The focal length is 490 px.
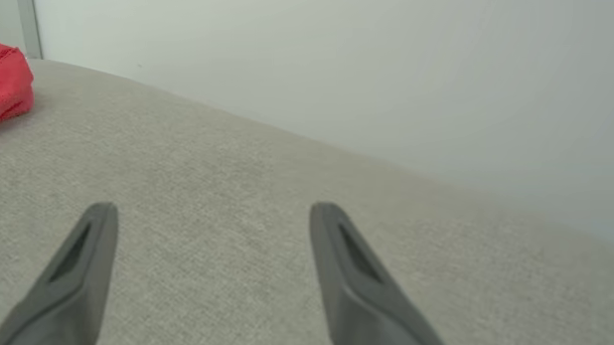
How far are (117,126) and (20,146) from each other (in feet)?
0.252

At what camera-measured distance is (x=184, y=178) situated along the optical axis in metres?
0.299

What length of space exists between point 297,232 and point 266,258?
0.100 ft

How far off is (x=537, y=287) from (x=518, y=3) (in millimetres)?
304

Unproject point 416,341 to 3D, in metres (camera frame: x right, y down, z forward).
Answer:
(0.016, 0.025, 0.074)

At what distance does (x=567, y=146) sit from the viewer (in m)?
0.493

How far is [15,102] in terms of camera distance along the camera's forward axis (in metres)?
0.338

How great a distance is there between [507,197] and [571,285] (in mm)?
279

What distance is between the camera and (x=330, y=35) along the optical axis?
0.566 m

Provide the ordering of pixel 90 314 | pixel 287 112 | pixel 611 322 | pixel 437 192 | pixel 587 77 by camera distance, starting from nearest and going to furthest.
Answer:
pixel 90 314, pixel 611 322, pixel 437 192, pixel 587 77, pixel 287 112

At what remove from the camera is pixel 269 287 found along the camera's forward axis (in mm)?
222

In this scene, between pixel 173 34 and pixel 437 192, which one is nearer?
pixel 437 192

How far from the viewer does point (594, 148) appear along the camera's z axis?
48.3 cm

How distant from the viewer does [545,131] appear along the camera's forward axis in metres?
0.497

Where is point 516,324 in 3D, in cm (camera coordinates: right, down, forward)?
(9.0, 6.7, 22.9)

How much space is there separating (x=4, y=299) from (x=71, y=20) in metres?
0.736

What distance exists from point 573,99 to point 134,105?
38.8cm

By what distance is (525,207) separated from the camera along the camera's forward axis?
531mm

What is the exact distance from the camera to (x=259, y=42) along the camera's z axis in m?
0.615

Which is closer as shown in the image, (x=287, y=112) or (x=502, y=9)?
(x=502, y=9)

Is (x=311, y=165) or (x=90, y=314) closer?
(x=90, y=314)

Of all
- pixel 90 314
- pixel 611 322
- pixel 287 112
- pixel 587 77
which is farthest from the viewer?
pixel 287 112

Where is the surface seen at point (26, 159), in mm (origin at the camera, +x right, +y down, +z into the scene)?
(-185, -10, 292)
